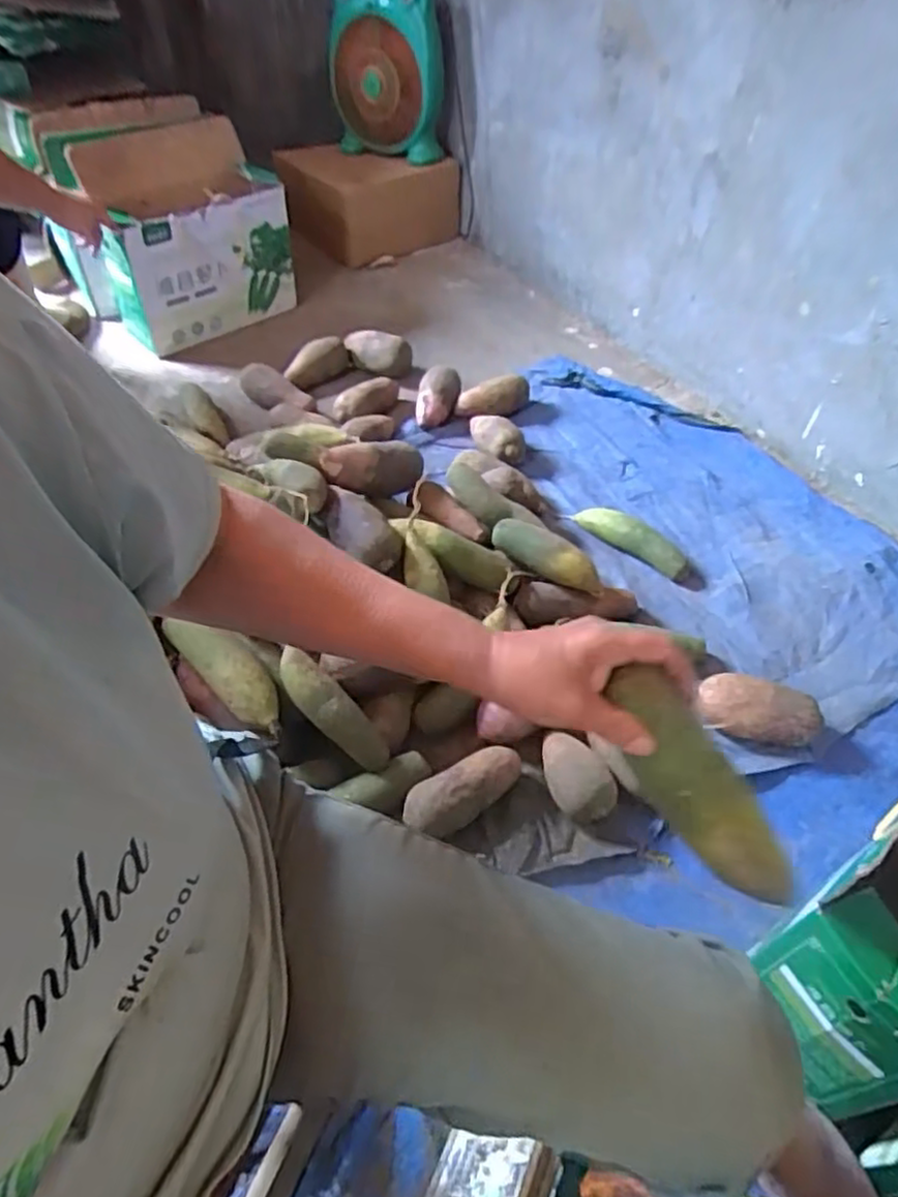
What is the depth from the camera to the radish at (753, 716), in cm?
93.8
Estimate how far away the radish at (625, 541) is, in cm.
115.2
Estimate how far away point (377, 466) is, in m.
1.008
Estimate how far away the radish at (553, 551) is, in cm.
101.6
